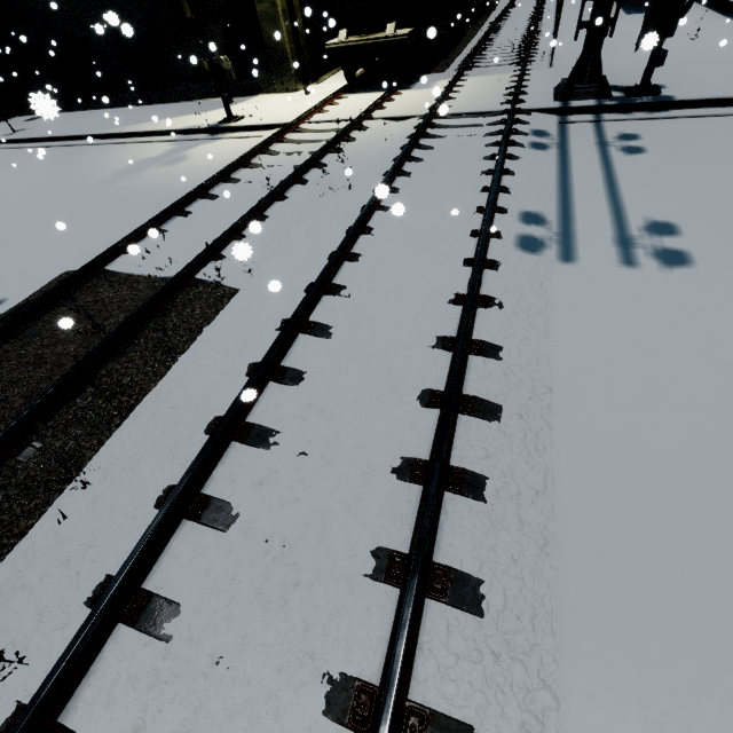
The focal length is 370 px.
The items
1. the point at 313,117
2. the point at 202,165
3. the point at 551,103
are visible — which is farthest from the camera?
the point at 313,117

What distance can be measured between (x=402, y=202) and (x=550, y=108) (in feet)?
19.2

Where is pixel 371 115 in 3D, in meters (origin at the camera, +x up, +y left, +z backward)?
(7.43, -0.15, -10.83)

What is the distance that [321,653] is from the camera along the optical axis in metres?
2.42

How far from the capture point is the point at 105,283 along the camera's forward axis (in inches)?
252

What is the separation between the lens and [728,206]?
5.72m

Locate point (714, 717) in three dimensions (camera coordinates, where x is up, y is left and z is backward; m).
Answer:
(-2.04, -2.02, -2.13)

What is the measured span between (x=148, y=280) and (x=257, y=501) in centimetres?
496

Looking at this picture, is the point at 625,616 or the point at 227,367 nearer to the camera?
the point at 625,616

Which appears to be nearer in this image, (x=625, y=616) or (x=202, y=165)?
(x=625, y=616)

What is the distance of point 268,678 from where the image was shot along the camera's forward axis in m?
2.36

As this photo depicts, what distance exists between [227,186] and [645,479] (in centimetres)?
963

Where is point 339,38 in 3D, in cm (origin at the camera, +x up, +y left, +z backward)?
(1105, 91, -1234)

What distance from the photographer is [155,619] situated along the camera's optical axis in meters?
2.66

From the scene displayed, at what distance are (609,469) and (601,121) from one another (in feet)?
31.6

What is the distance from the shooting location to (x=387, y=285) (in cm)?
518

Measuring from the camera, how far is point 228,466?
3.47m

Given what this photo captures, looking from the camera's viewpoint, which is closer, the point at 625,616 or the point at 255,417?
the point at 625,616

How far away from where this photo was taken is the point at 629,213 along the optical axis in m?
5.93

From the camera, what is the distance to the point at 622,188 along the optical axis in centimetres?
654

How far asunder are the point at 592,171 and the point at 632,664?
26.1ft

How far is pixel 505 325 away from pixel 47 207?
12.2 meters

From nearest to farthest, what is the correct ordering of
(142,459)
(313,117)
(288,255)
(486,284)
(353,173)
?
(142,459)
(486,284)
(288,255)
(353,173)
(313,117)
